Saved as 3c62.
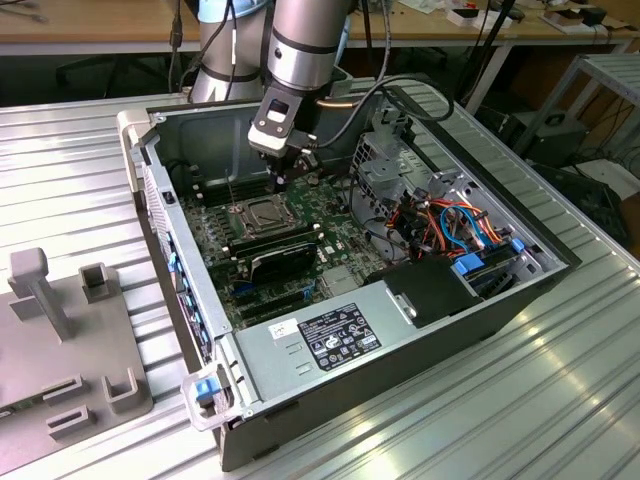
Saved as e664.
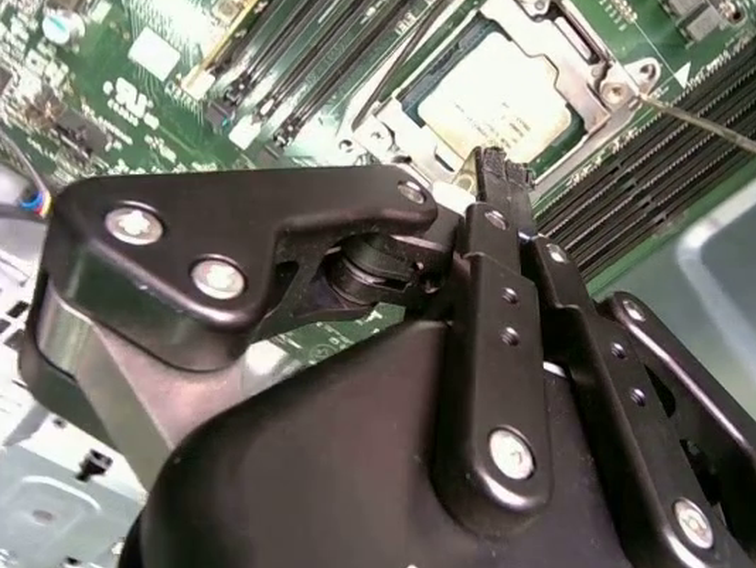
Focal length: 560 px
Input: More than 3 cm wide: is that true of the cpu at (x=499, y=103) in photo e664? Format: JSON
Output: {"result": true}
